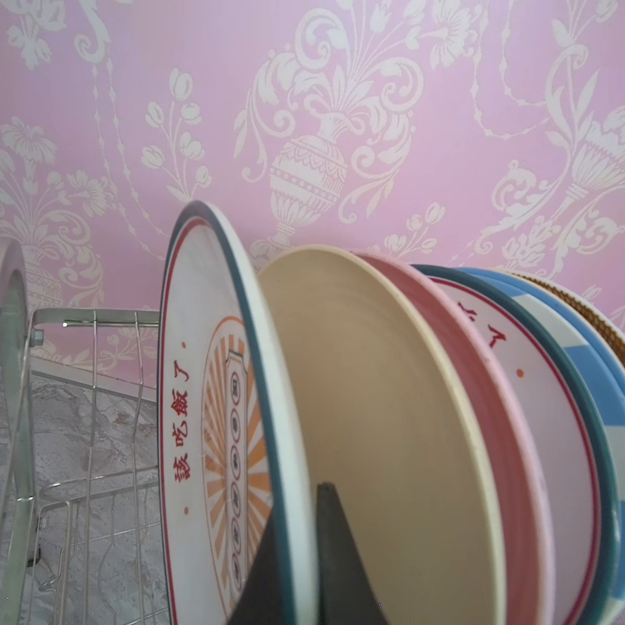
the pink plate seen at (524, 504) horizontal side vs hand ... right
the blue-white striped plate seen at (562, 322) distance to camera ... 172 millimetres
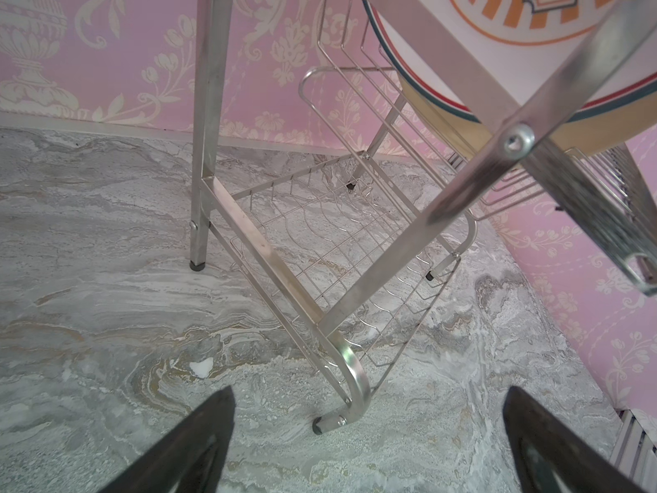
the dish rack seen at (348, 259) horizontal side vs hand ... left
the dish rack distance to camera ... 463 millimetres
